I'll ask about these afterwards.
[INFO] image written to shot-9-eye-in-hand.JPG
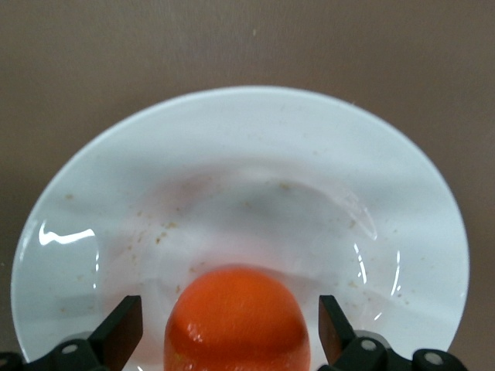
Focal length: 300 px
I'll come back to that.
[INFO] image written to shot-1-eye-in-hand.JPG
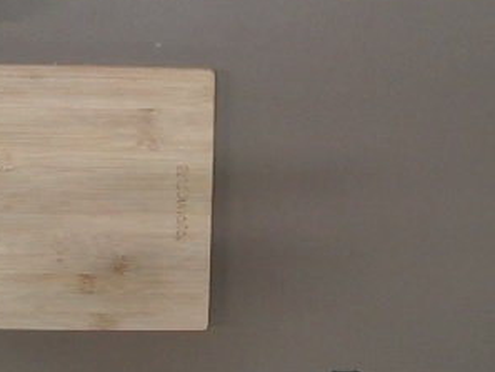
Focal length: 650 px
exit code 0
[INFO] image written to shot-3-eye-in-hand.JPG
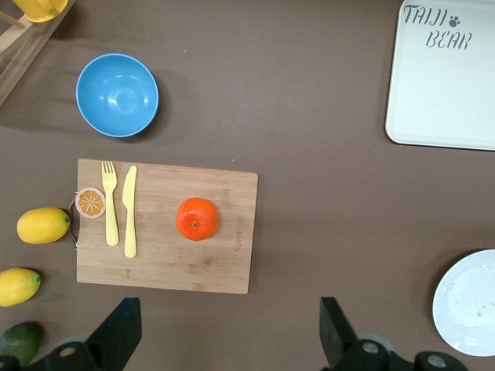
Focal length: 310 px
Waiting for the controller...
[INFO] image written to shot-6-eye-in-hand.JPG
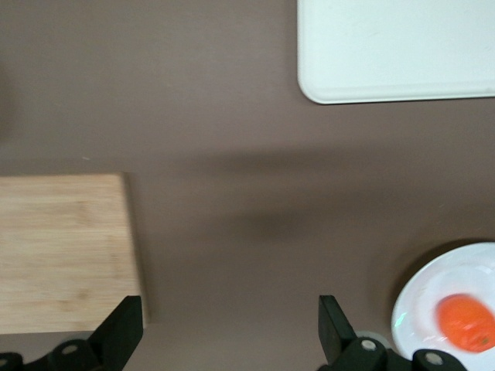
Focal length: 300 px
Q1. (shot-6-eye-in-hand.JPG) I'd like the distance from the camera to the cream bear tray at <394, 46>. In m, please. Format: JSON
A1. {"value_m": 0.357}

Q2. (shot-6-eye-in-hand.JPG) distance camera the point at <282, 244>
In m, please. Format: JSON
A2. {"value_m": 0.423}

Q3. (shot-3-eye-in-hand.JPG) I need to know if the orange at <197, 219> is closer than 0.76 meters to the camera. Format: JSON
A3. {"value": true}

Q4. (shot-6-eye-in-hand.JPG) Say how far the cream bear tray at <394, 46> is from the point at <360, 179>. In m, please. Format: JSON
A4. {"value_m": 0.166}

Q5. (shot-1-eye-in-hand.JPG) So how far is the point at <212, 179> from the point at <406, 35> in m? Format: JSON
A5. {"value_m": 0.210}

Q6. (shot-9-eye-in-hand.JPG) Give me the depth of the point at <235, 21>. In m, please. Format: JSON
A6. {"value_m": 0.139}

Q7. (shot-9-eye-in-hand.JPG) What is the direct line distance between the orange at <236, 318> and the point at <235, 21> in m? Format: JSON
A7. {"value_m": 0.135}

